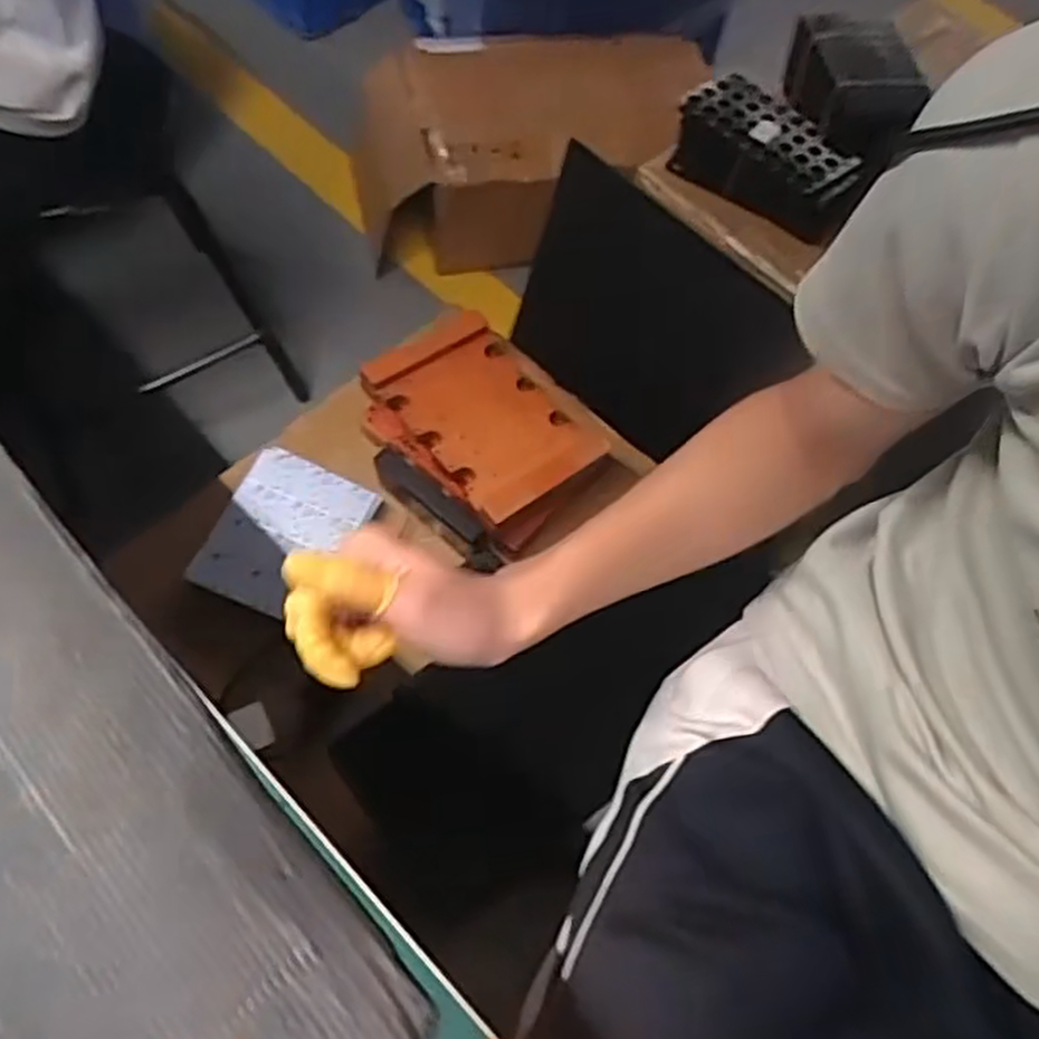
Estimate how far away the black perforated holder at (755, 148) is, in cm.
103.8
